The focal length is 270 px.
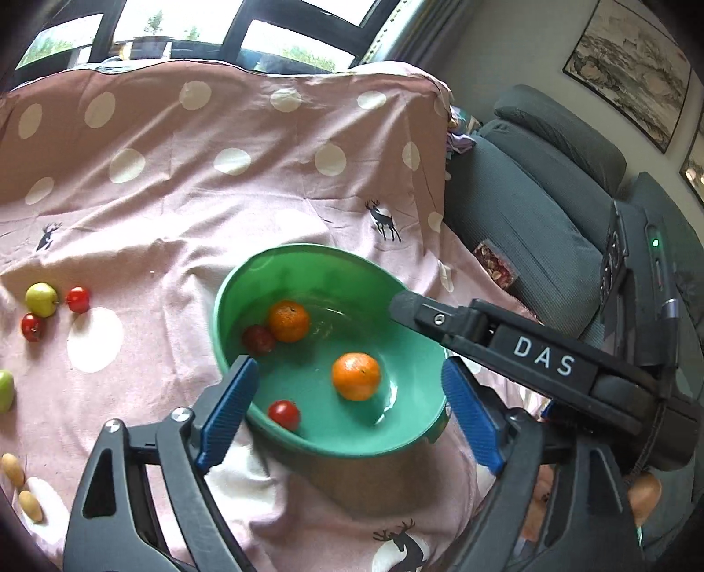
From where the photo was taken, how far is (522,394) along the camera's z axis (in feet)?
1.245

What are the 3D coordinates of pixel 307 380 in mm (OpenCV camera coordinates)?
(-43, 87, 243)

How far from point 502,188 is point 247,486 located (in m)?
0.821

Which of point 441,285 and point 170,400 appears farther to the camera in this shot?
point 441,285

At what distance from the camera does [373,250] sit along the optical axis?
44.7 centimetres

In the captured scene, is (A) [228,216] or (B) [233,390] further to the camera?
(A) [228,216]

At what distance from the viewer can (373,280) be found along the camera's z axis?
29.2cm

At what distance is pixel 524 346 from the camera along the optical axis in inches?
2.92

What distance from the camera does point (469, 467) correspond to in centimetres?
23.9

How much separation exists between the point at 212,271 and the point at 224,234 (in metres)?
0.099

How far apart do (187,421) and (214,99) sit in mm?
557

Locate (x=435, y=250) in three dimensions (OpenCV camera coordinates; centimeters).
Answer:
(18.6, -8.6, 58.9)

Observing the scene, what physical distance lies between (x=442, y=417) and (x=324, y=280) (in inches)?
7.35

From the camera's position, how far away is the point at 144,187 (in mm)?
286

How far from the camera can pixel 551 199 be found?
0.633 meters

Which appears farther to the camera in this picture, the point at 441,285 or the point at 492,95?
the point at 492,95

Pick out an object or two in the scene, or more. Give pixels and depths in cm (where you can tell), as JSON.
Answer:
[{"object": "grey sofa", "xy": [549, 219], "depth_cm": 58.8}, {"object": "green bowl", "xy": [307, 268], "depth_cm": 27.8}, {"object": "yellow-green fruit", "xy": [41, 299]}, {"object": "dark red fruit", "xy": [258, 340], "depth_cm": 23.0}, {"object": "red tomato", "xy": [284, 415], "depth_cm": 18.8}]

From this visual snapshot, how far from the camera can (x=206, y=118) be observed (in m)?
0.376
